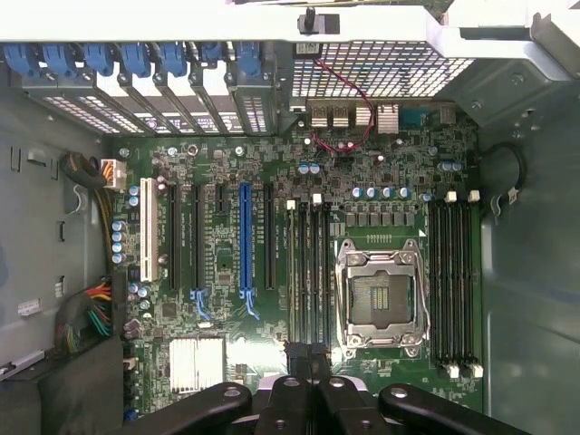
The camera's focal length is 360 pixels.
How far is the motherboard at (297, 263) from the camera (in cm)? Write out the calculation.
Actual size ≈ 30.9 cm
Edge pixels: (127, 269), (479, 258)
Size in pixels = √((479 − 127)² + (269 − 258)²) = 352 px
Depth = focal length × actual size ÷ size in pixels = 360 × 30.9 ÷ 352 = 31.6 cm
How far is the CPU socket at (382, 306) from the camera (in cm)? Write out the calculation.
Actual size ≈ 8.4 cm
Edge pixels: (381, 250), (383, 347)
Size in pixels = √((383 − 381)² + (347 − 250)²) = 97 px
Depth = focal length × actual size ÷ size in pixels = 360 × 8.4 ÷ 97 = 31.2 cm
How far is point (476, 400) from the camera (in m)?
0.32
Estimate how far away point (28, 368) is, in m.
0.21
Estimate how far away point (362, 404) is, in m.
0.09
